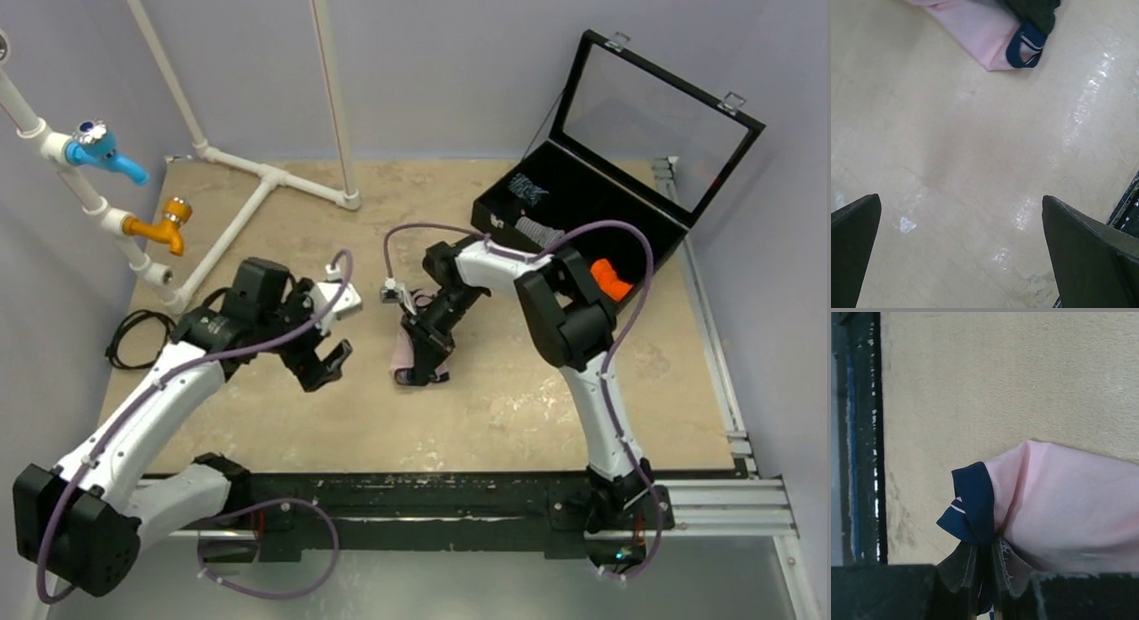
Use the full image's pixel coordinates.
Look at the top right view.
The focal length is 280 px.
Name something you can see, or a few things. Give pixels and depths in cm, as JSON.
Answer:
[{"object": "underwear", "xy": [987, 32], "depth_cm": 26.4}]

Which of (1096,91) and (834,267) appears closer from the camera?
(834,267)

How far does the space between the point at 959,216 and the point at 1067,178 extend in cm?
11.7

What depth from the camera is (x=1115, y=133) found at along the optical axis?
0.925ft

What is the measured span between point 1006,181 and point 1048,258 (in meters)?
0.09

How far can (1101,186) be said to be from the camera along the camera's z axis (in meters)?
0.29

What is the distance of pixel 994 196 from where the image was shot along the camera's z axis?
0.924 feet

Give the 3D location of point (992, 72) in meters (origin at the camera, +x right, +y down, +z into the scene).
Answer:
(0.007, -0.078, 0.268)

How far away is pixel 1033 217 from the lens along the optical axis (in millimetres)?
286

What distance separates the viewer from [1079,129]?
0.28 m

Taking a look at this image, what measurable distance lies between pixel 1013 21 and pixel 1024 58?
43 mm

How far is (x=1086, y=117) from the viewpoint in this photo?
27.9 cm

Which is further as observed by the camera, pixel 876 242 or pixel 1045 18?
pixel 876 242

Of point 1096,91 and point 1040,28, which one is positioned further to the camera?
point 1096,91

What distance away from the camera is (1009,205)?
283 millimetres

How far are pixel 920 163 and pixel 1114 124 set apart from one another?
7.77 inches

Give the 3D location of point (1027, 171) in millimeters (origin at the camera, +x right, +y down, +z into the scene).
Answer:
(42, 18, 281)

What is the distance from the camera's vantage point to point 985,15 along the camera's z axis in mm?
262
